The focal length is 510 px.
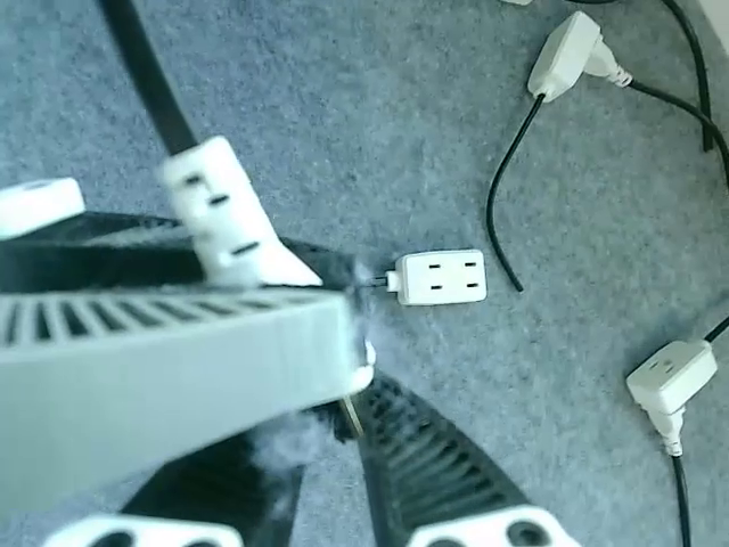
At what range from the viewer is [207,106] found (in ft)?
0.941

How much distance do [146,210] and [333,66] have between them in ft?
0.445

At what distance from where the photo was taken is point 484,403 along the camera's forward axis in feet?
1.033

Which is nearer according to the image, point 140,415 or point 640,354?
point 140,415

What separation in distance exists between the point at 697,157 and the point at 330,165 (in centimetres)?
26.6

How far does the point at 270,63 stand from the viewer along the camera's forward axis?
297mm

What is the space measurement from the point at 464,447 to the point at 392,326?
0.688ft

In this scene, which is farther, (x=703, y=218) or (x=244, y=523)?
(x=703, y=218)

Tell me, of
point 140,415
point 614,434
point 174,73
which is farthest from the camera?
point 614,434

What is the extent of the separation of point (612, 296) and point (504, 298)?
0.259 ft

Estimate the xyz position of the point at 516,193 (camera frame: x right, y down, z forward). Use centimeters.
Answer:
(9.0, -5.2, 33.1)

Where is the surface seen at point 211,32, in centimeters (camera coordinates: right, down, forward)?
(-9.3, -13.6, 29.0)

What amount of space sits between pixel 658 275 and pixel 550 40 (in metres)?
0.172

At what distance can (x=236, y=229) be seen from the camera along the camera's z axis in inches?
3.83

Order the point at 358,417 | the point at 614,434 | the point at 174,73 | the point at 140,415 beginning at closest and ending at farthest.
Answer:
the point at 140,415 → the point at 358,417 → the point at 174,73 → the point at 614,434

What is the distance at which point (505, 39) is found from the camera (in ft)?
1.107

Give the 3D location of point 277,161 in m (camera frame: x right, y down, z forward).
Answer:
(-0.057, -0.065, 0.294)

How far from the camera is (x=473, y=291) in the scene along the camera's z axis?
0.969 feet

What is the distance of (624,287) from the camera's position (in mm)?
346

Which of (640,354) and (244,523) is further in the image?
(640,354)

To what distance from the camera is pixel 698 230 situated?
36.4cm

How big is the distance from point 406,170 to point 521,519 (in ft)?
0.838

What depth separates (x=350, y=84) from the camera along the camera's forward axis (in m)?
0.308
